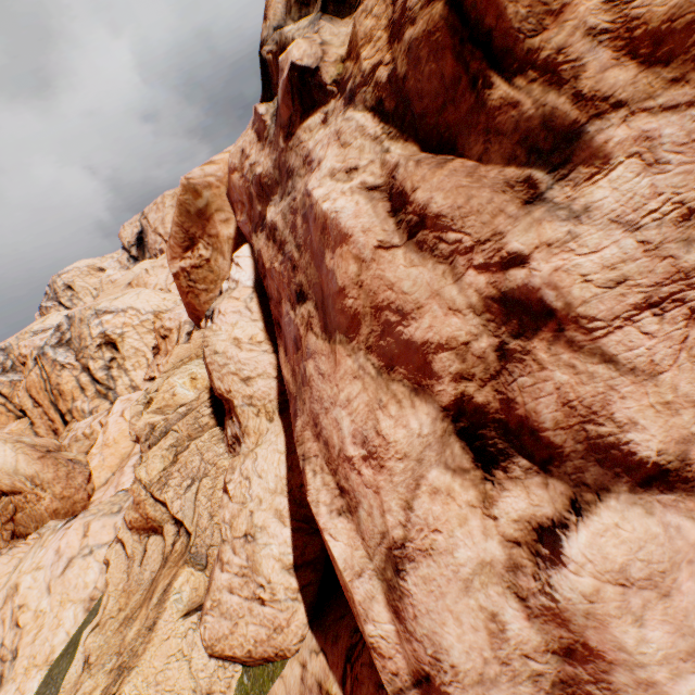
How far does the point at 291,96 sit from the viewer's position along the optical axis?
3.63 m

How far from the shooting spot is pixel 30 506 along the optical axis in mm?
19688

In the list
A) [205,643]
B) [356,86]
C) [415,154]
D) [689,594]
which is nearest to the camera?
[689,594]

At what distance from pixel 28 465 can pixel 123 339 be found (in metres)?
19.7

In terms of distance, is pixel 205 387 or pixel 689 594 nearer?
pixel 689 594

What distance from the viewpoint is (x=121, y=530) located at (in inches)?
250

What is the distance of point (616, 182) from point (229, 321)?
4418 mm

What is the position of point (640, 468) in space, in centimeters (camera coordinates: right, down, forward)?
(119, 49, 141)

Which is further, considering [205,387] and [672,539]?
[205,387]

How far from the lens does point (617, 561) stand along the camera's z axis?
1.35 meters

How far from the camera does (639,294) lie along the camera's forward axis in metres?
1.38

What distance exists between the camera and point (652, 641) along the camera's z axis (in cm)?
129

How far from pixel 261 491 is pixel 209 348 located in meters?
2.09

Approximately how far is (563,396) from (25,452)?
29.6 meters

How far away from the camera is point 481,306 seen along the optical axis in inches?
72.1

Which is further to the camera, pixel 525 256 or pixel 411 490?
pixel 411 490

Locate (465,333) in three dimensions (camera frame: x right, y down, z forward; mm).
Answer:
(643, -74, 1896)

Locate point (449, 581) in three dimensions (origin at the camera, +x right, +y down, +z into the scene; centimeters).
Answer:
(51, 119, 176)

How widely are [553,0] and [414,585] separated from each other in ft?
9.96

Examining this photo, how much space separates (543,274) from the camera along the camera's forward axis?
1.57 meters

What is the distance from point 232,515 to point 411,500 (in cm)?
292

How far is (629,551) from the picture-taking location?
1.34m

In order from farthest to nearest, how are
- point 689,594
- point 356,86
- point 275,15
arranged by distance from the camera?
point 275,15, point 356,86, point 689,594
